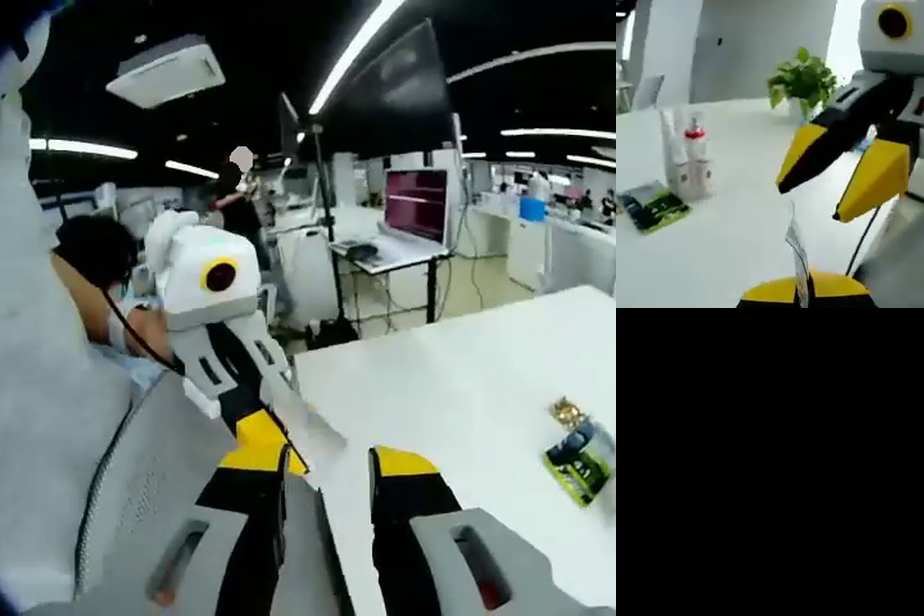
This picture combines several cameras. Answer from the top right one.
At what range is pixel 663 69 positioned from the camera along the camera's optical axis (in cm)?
262.1

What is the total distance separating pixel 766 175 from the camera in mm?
618

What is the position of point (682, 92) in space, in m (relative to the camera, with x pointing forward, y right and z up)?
(2.980, -1.188, 0.806)

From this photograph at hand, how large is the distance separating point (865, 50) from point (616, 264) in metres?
0.41

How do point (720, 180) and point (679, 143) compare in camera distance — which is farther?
point (720, 180)

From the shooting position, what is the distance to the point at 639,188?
1.528 ft

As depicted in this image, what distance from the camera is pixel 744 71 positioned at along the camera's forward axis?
3159 mm

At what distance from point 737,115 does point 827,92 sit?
46.3 centimetres

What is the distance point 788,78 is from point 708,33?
117.30 inches

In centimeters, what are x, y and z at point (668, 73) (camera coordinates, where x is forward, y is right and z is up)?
(270.7, -129.8, 99.7)

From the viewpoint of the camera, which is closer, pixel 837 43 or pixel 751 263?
pixel 751 263

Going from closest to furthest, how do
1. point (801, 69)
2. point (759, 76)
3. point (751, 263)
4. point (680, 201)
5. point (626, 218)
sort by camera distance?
point (751, 263), point (626, 218), point (680, 201), point (801, 69), point (759, 76)

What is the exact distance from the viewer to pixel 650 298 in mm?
245

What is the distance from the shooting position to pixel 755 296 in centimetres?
8.2

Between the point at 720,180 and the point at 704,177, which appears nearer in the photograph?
the point at 704,177

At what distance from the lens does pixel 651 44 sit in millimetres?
2369

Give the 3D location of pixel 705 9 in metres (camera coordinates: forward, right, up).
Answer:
(3.379, -1.150, 2.386)

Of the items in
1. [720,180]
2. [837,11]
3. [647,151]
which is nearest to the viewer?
[720,180]

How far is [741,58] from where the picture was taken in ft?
10.33

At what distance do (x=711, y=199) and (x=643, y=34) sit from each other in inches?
108.68

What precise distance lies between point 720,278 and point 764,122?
89.9cm

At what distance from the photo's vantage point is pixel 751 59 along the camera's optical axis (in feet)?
10.05

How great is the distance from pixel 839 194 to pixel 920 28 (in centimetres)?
48.7
